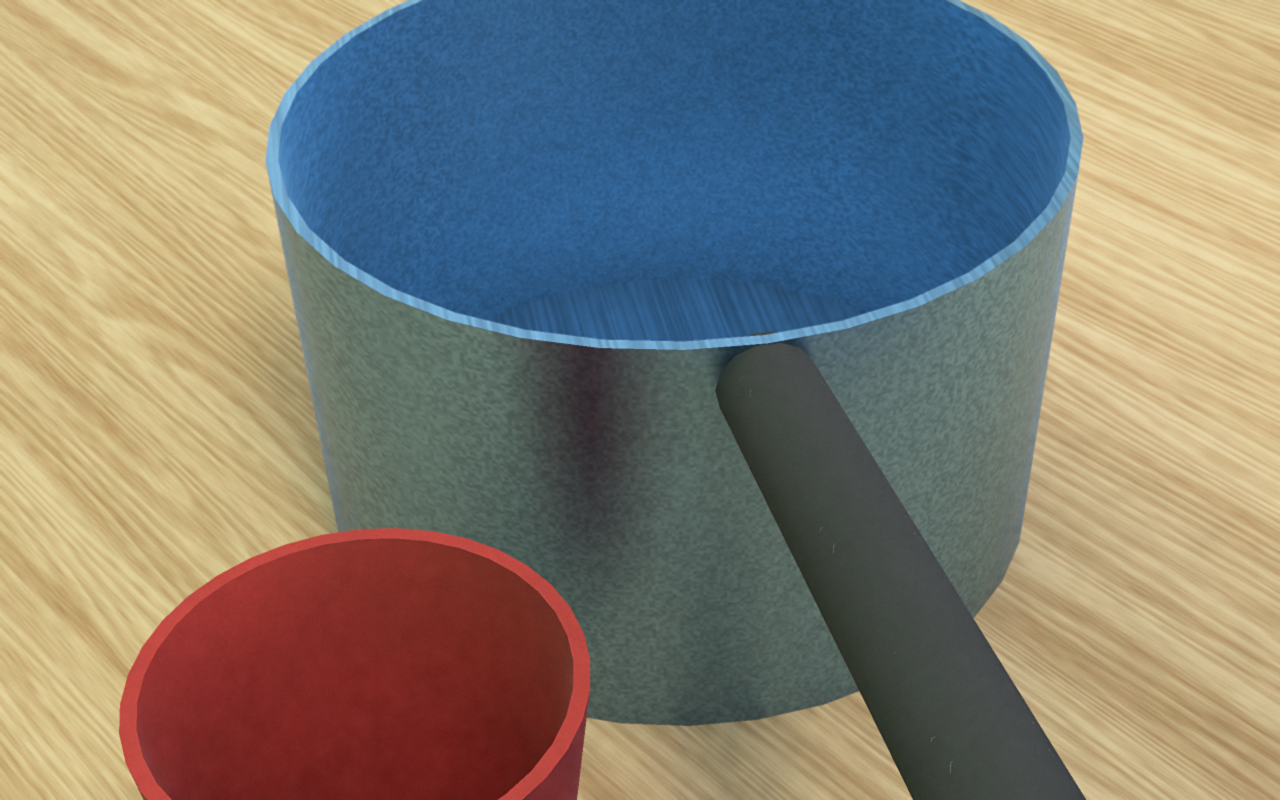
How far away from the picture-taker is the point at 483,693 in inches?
15.19

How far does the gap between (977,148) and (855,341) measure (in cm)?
14.9

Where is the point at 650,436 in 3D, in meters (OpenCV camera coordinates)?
(0.002, 0.008, 0.412)

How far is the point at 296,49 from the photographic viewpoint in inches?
30.06

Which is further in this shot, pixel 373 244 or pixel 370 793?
pixel 373 244

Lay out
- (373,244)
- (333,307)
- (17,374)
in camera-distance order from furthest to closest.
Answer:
(17,374) → (373,244) → (333,307)

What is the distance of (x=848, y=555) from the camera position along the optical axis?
0.325 metres

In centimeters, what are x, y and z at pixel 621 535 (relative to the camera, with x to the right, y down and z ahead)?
(-0.4, 3.0, 43.0)

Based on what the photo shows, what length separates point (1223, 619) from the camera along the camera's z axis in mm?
493

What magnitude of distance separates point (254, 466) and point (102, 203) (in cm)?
16.7

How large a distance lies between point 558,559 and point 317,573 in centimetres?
7.8

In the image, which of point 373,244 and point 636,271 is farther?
point 636,271

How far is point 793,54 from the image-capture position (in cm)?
56.4

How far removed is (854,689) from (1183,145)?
0.987 ft

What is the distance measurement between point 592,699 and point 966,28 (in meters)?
0.207

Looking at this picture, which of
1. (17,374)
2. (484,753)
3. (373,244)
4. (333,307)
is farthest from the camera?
(17,374)

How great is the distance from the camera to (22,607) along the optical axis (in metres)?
0.508

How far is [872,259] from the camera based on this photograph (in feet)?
1.928

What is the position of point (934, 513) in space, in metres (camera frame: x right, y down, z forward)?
(0.069, 0.027, 0.453)

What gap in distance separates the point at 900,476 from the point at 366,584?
0.420 ft

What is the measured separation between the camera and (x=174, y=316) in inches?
24.23

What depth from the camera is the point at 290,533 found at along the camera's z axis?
1.737ft
